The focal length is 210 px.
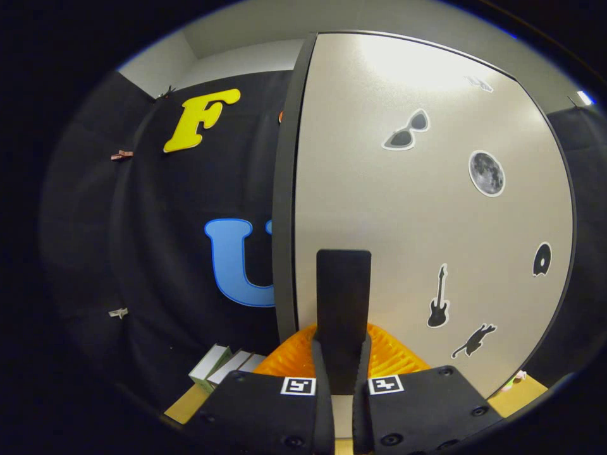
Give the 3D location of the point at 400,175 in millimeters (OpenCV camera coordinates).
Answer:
(69, -45, 135)

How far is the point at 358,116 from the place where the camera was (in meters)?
0.141

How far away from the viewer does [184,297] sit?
2.195 ft

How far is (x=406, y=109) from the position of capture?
134mm

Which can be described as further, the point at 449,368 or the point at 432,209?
the point at 432,209

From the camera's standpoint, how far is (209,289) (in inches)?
25.71

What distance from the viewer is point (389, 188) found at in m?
0.136

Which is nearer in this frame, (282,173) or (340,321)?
(340,321)

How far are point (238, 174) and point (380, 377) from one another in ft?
2.317

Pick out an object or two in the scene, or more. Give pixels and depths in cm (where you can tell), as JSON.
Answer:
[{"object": "pale cabinet door", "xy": [437, 208], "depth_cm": 12.9}, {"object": "flat black upright handle", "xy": [344, 291], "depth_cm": 10.8}, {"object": "black cloth wall", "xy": [172, 221], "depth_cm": 69.1}, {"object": "wooden table", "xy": [187, 405]}]

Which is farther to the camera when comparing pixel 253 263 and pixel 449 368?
pixel 253 263

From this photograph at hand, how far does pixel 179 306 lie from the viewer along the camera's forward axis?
0.672 meters

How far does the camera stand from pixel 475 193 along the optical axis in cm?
12.3

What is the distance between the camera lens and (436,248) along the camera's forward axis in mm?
129

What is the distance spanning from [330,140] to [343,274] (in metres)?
0.112

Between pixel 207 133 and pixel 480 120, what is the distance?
850 mm

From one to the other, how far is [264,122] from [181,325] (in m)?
0.958

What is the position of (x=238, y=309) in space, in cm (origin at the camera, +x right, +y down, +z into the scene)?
(-23.4, 31.1, 63.3)
